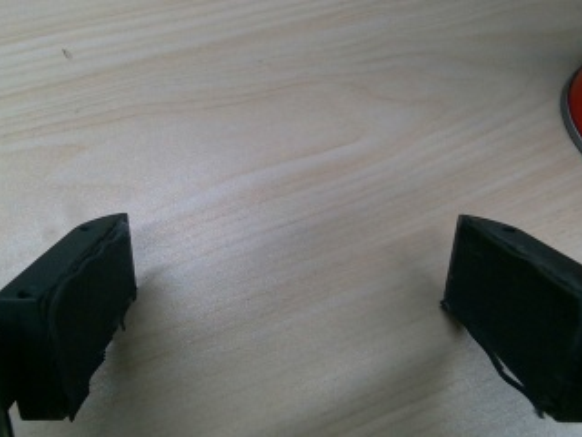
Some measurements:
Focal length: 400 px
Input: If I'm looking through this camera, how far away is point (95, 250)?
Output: 7.1 centimetres
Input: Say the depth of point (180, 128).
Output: 12.7 centimetres
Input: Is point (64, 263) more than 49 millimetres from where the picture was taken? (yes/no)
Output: Yes
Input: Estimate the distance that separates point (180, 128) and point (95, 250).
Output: 6.6 centimetres
